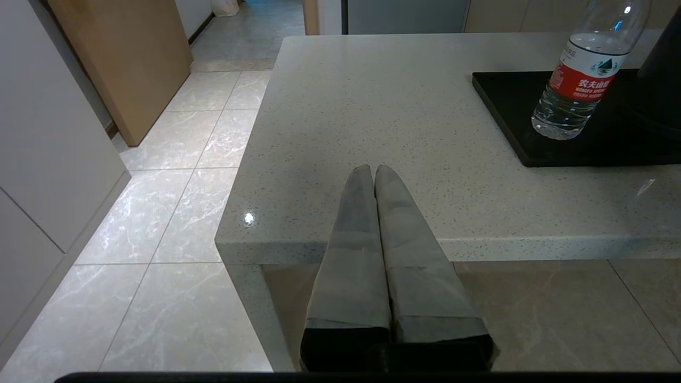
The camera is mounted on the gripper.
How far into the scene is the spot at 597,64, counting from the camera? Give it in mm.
407 mm.

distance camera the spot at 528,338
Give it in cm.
115.7 cm.

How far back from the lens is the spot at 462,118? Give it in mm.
542 mm.

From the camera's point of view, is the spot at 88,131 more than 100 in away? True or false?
False.

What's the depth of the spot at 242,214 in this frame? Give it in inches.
15.7 in.

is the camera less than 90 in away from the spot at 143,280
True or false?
True.

